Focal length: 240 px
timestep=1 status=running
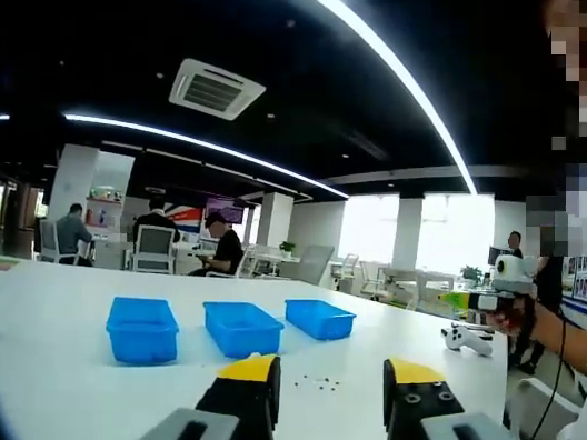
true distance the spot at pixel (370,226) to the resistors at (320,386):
4.8m
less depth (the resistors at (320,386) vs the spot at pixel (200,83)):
The resistors at (320,386)
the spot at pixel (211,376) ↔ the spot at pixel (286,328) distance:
0.3m
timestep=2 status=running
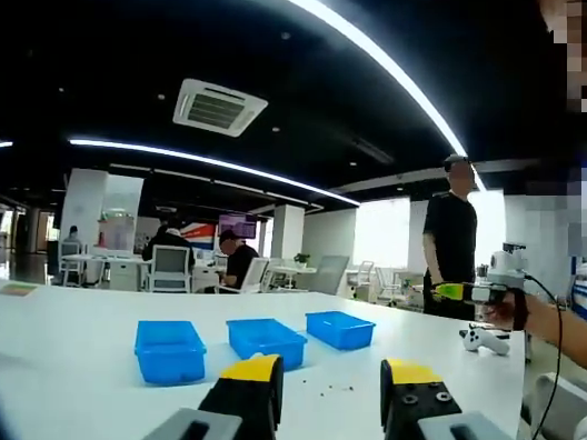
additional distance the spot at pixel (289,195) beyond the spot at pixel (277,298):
4.1m
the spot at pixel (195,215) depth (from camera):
5.2m
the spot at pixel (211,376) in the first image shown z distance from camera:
0.3m
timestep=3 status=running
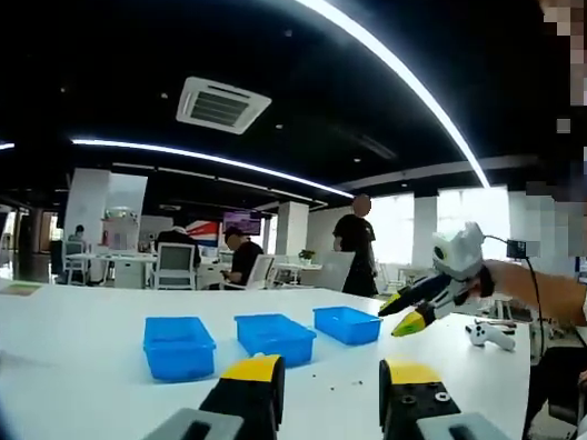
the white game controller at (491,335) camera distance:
0.4m
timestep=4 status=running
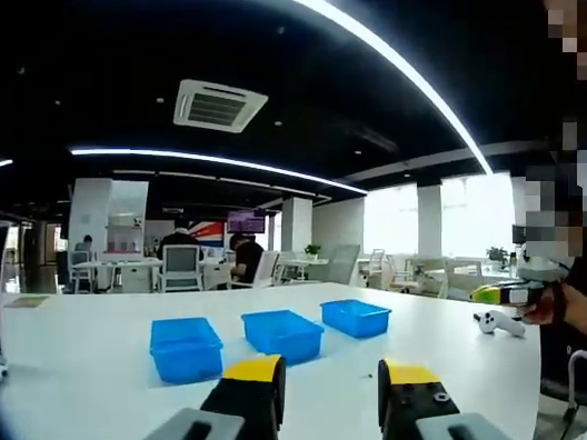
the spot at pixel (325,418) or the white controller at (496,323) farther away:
The white controller at (496,323)
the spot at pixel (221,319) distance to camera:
0.6m
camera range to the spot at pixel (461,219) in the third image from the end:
1.0m
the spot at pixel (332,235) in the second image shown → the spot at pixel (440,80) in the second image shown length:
4.0m
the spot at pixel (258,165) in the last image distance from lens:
4.0m
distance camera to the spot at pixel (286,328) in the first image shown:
0.5m
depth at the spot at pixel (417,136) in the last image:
3.0m
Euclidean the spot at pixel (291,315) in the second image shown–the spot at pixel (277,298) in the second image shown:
0.3m
